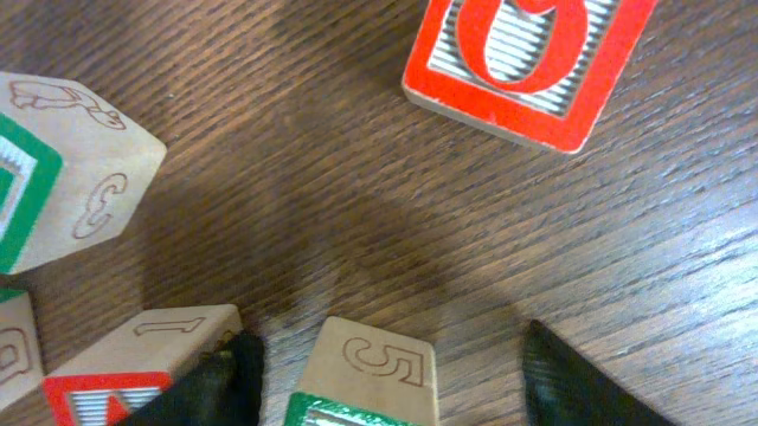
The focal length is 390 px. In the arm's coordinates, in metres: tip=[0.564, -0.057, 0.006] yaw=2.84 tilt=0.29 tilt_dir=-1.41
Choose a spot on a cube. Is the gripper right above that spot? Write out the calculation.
Cube: at (21, 373)
Where the gripper would land: (376, 349)
Error right in the picture ~ -0.106 m
Error up in the picture ~ -0.018 m
Picture right, in the arm's axes = (cos(yaw), sin(yaw)) = (cos(2.84), sin(2.84)) = (-0.955, 0.297)
Picture up, in the arm's axes = (-sin(yaw), cos(yaw)) = (-0.297, -0.955)
Move = error right * picture right + error up * picture up = -0.106 * (-0.955, 0.297) + (-0.018) * (-0.297, -0.955) = (0.107, -0.014) m
Target = tip + move = (0.564, -0.057) + (0.107, -0.014) = (0.671, -0.071) m
Length of the move = sqrt(0.107**2 + (-0.014)**2) = 0.108 m
Lined up (within 0.02 m)? 0.108 >= 0.02, so no
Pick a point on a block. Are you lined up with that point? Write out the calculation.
Block: at (79, 155)
Where the gripper would land: (376, 349)
Error right in the picture ~ -0.058 m
Error up in the picture ~ 0.048 m
Picture right, in the arm's axes = (cos(yaw), sin(yaw)) = (cos(2.84), sin(2.84)) = (-0.955, 0.297)
Picture up, in the arm's axes = (-sin(yaw), cos(yaw)) = (-0.297, -0.955)
Move = error right * picture right + error up * picture up = -0.058 * (-0.955, 0.297) + 0.048 * (-0.297, -0.955) = (0.041, -0.063) m
Target = tip + move = (0.564, -0.057) + (0.041, -0.063) = (0.605, -0.120) m
Length of the move = sqrt(0.041**2 + (-0.063)**2) = 0.075 m
Lined up (within 0.02 m)? 0.075 >= 0.02, so no
